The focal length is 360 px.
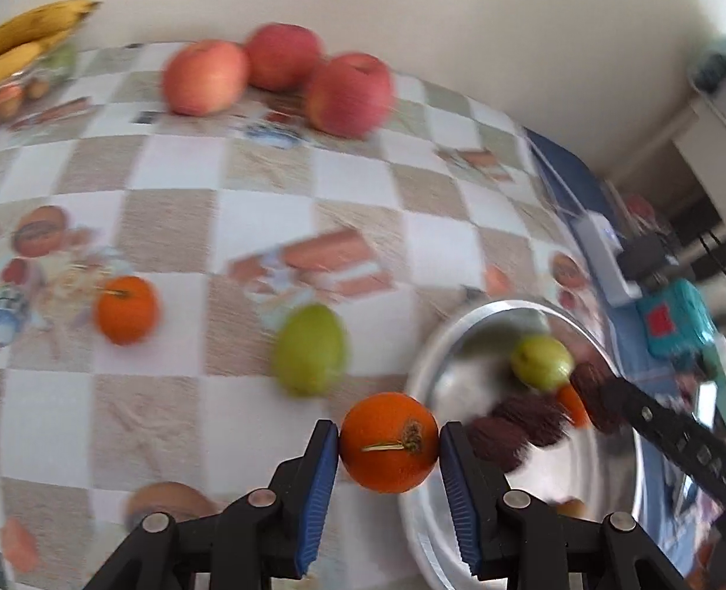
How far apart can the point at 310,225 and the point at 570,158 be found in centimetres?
48.6

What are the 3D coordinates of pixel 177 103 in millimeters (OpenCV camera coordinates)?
(-145, -152, 228)

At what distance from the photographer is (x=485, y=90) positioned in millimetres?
413

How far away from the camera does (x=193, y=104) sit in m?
0.231

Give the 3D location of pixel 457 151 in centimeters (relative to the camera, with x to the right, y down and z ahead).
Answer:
(9.6, -15.2, 35.0)

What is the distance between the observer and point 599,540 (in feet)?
0.179

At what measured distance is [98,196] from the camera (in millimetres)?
188

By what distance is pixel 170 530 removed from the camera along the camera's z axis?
5.9cm

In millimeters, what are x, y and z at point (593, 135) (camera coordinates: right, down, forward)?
(372, -277, 469)

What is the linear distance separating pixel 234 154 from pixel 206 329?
0.132 m

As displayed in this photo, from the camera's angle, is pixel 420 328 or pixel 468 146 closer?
pixel 420 328

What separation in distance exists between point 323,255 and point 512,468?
172 mm

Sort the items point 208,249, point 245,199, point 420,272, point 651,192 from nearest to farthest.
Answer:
point 208,249, point 245,199, point 420,272, point 651,192

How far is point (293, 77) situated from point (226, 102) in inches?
2.74

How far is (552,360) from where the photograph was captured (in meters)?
0.217

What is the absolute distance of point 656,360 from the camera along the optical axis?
33.7 centimetres

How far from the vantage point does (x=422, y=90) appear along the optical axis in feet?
1.216

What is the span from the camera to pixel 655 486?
0.240 metres

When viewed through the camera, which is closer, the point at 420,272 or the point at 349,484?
the point at 349,484

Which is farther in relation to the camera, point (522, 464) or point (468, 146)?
point (468, 146)

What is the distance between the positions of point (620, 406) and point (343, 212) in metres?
0.206

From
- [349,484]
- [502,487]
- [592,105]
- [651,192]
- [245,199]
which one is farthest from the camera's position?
[651,192]

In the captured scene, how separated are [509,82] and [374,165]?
0.288 m
